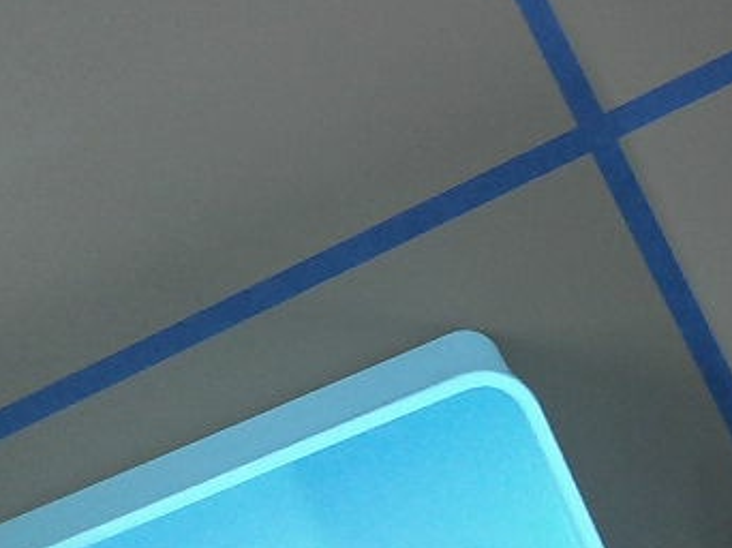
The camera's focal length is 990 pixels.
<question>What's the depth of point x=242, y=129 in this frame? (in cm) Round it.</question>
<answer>33 cm</answer>
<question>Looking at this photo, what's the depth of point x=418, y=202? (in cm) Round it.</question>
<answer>33 cm</answer>
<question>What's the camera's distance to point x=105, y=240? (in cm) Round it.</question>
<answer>34 cm</answer>
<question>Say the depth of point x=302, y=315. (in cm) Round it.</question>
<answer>34 cm</answer>
